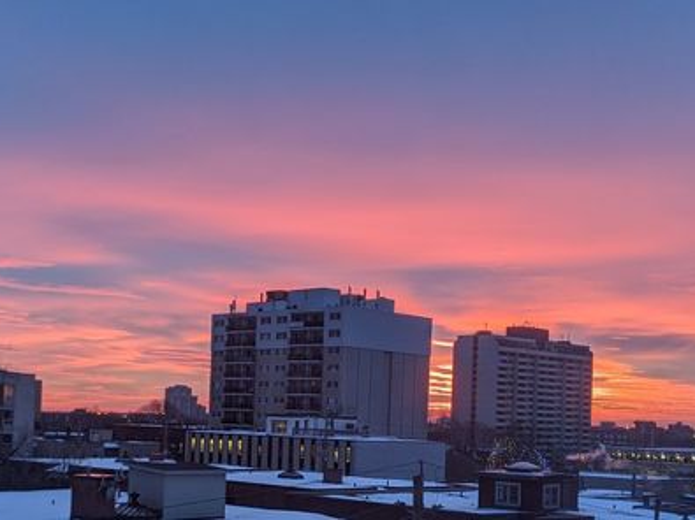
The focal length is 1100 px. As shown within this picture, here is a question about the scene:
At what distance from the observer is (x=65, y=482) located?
2049 inches

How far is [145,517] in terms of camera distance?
30716mm

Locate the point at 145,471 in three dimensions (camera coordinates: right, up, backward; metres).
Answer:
(-5.93, -6.22, -32.34)

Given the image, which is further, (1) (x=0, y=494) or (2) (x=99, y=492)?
(1) (x=0, y=494)

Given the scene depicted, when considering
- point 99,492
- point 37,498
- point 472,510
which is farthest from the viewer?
point 472,510

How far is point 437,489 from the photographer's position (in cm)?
6092

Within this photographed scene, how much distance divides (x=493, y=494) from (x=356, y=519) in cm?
667

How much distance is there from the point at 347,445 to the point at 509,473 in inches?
1263

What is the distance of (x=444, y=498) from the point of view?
5495 cm

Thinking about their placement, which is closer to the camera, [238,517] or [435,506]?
[238,517]

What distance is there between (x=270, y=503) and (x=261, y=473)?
10350 mm

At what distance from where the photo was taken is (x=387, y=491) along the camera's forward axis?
60073mm

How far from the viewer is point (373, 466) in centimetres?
7942

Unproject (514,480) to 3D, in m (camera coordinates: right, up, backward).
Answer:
(7.26, -9.59, -47.74)

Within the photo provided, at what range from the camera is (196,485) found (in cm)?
3214

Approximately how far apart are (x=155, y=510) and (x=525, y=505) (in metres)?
20.7

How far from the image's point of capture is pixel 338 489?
57.7 m

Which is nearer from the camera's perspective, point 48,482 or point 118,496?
point 118,496

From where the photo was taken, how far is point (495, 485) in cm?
4846

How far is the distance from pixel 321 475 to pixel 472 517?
23270mm

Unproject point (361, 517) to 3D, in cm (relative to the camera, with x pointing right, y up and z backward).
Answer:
(65, -1187, -5068)

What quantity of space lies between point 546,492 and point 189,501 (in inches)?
798

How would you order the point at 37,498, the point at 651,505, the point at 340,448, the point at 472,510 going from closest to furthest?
the point at 37,498 < the point at 472,510 < the point at 651,505 < the point at 340,448
